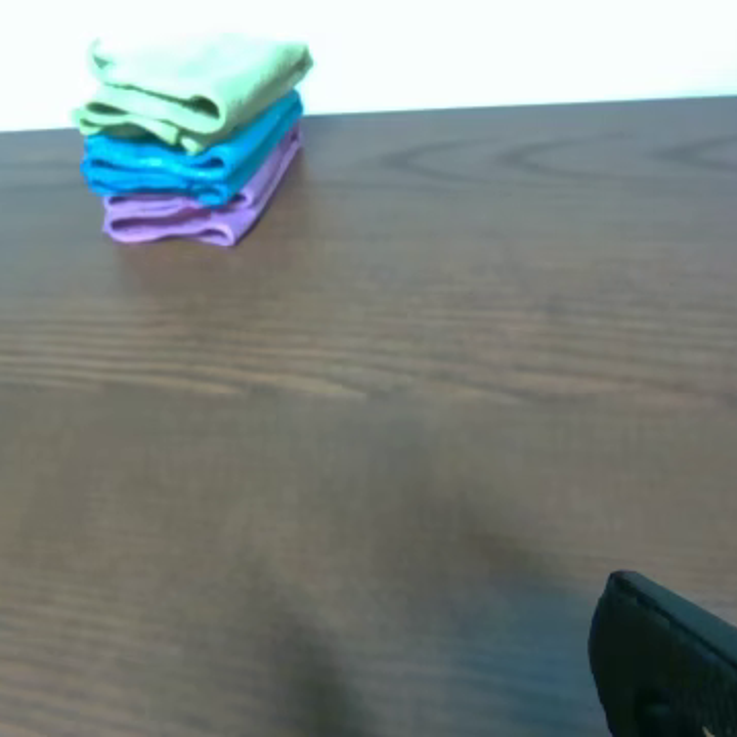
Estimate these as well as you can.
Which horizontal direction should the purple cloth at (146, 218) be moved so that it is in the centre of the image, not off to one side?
right
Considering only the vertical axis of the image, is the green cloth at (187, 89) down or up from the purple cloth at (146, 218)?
up
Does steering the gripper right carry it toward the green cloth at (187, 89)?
nope
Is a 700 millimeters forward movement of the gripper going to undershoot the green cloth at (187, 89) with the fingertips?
nope
